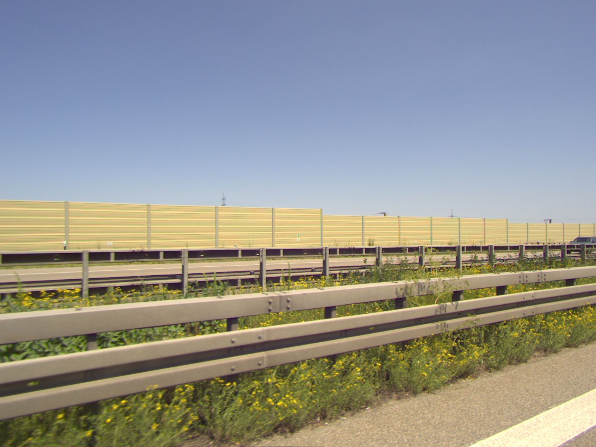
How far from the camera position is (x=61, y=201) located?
2267 cm

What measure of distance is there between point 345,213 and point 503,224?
26.9m

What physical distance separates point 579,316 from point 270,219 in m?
26.5

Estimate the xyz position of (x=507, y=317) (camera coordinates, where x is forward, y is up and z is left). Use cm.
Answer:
(480, -116, -267)

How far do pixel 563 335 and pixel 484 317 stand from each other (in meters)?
1.38

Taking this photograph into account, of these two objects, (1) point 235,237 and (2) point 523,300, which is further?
(1) point 235,237

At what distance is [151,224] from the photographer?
25.6 m

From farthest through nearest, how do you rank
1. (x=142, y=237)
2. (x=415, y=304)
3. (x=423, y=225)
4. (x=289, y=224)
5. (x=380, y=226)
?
(x=423, y=225), (x=380, y=226), (x=289, y=224), (x=142, y=237), (x=415, y=304)

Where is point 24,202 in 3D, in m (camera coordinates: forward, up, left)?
(21.68, 1.25, 16.64)

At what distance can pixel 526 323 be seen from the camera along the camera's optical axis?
5.02 metres

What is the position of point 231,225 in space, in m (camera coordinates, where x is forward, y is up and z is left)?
(28.78, -0.12, 5.30)

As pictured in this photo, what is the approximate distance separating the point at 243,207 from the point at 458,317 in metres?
26.3

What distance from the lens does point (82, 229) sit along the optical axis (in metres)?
23.3

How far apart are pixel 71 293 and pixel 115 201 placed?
22.7 metres

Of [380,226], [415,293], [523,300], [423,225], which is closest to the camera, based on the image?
[415,293]

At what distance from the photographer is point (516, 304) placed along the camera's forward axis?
478 centimetres

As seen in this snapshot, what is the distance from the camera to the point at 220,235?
28.4 metres

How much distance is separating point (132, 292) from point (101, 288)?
25.6 inches

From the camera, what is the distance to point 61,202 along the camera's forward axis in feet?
74.3

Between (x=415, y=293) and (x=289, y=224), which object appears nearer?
(x=415, y=293)

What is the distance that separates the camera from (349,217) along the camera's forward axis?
35480mm

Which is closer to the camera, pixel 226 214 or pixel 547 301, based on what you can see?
pixel 547 301

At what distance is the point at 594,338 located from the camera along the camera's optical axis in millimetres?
5110
